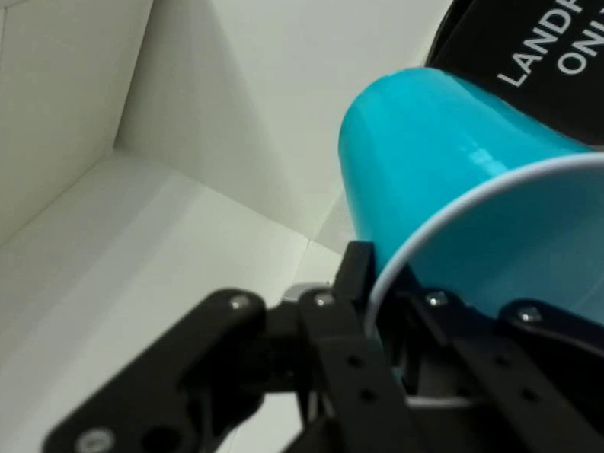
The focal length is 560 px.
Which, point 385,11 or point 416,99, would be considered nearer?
point 416,99

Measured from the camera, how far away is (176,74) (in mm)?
793

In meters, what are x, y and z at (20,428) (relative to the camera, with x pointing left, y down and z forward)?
(0.275, 0.198, 0.535)

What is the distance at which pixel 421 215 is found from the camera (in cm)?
13.9

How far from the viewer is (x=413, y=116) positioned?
17.7 cm

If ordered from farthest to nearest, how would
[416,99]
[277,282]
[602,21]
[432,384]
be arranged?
[277,282]
[602,21]
[416,99]
[432,384]

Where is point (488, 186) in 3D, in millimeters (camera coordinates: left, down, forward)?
(-42, -9, 129)

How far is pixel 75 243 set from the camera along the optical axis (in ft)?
2.35

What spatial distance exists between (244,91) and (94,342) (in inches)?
15.53

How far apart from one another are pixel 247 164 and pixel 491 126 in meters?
0.72

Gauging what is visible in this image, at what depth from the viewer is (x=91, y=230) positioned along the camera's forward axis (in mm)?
744

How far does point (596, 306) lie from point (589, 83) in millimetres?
289

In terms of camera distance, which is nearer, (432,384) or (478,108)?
(432,384)

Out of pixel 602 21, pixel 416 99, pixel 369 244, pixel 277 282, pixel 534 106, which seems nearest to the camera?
pixel 369 244

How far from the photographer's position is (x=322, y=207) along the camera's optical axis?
0.88m

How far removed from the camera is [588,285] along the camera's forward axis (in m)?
0.19

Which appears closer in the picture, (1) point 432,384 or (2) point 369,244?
(1) point 432,384

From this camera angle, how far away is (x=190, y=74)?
0.79 m

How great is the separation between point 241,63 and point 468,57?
408mm

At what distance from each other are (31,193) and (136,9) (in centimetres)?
26.1

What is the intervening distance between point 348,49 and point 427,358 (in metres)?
0.66

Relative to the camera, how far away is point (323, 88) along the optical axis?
30.14 inches

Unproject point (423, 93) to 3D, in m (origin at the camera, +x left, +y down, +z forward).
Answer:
(-0.040, -0.045, 0.189)
